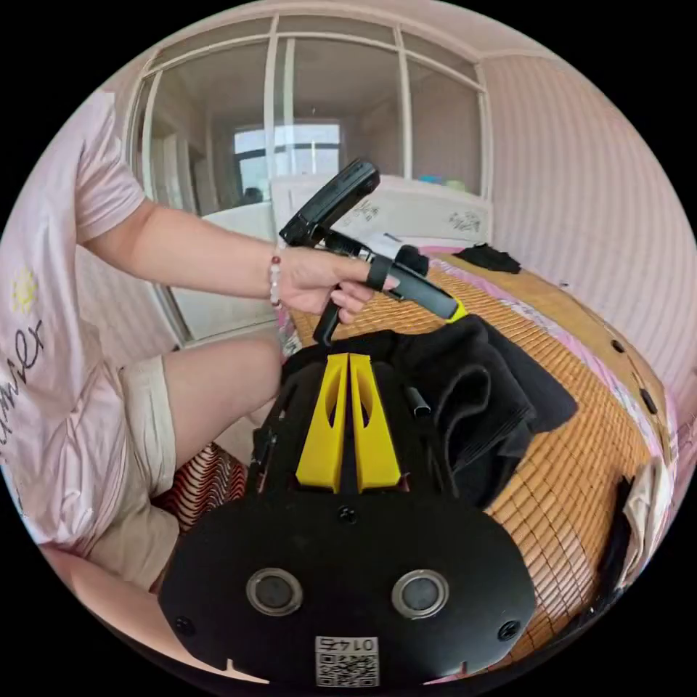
Looking at the spot at (500, 201) and the spot at (302, 326), the camera sits closer to the spot at (302, 326).
The estimated depth of the spot at (369, 332) from the camera is 61.5 cm.
Relative to the camera, the spot at (353, 232) sits at a depth of 132.2 cm.
Looking at the spot at (482, 298) and the spot at (506, 491), what sits nearer the lens is the spot at (506, 491).
The vector from the spot at (353, 232) to the spot at (506, 491) has a length of 158.2 cm.
The distance from the camera to the spot at (377, 247) is 81.0 cm.
From the spot at (482, 298) to the spot at (377, 247) it is 55.3 cm.
